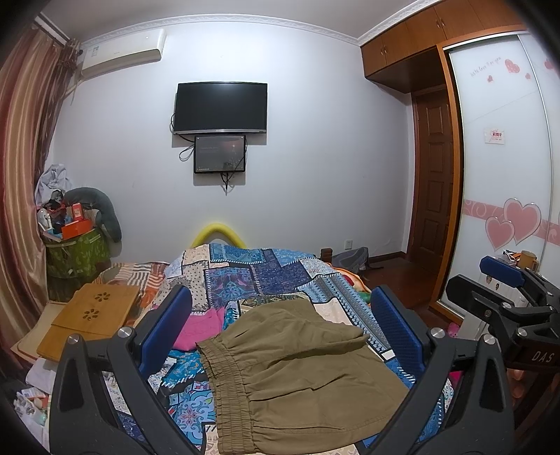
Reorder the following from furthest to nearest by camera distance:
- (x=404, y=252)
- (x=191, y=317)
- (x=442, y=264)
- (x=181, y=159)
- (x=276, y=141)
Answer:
(x=404, y=252)
(x=276, y=141)
(x=181, y=159)
(x=442, y=264)
(x=191, y=317)

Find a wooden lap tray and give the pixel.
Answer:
[91,315]

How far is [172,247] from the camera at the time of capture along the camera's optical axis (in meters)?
1.607

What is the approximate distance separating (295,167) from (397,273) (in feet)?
4.905

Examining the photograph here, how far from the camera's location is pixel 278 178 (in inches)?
69.15

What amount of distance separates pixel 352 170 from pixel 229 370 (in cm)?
197.1

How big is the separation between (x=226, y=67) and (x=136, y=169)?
1118mm

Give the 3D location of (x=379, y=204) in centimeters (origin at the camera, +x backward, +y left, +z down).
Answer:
(-213.5, -106.1, -22.8)

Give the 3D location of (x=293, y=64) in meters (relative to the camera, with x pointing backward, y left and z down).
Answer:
(-1.550, -0.112, -1.461)

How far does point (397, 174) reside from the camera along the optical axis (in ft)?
7.006

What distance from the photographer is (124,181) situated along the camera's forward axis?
53.83 inches

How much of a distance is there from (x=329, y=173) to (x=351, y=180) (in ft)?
0.840

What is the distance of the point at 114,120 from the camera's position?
122.1cm

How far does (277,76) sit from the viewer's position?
1546 mm

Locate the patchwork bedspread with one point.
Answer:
(259, 277)

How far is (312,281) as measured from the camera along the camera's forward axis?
2.596ft

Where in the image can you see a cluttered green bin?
(75, 252)

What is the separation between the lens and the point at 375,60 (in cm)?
154.0

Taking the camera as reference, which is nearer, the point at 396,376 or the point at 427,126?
the point at 396,376

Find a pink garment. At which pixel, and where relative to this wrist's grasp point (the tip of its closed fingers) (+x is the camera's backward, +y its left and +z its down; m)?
(200, 329), offset (-0.414, 0.237, 0.270)

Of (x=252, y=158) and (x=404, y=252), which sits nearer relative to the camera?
(x=252, y=158)
